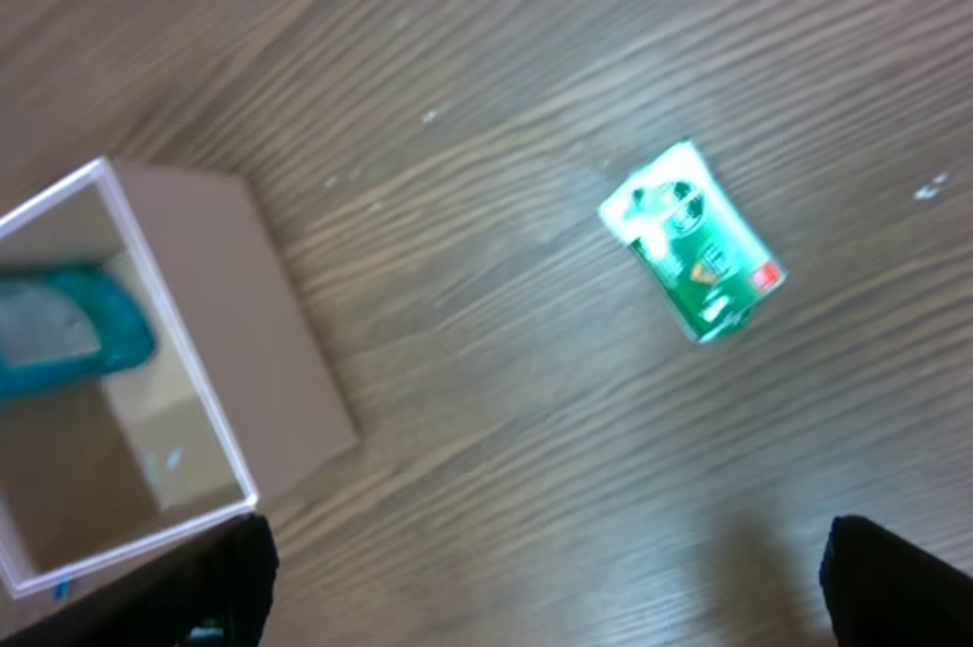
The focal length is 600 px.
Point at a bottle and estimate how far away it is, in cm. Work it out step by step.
Position in the image: (50, 326)
Edge pixels: (27, 277), (57, 385)
Span in the image = √((57 - 27)² + (385 - 277)²) = 112 px
Physical span ≈ 7.0 cm
Depth = focal length · physical span / span in the image = 600 · 7.0 / 112 = 37.5 cm
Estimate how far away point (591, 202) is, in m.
0.336
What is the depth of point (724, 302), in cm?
30.2
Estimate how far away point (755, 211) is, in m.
0.316
